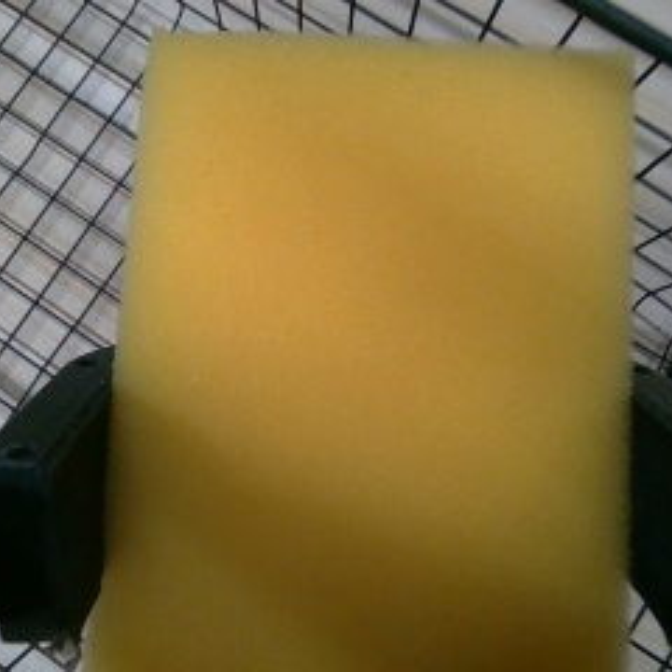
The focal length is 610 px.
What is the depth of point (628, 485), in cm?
7.1
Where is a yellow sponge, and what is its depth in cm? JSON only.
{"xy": [368, 525], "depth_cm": 6.8}
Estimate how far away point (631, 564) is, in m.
0.07
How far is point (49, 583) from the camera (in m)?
0.06
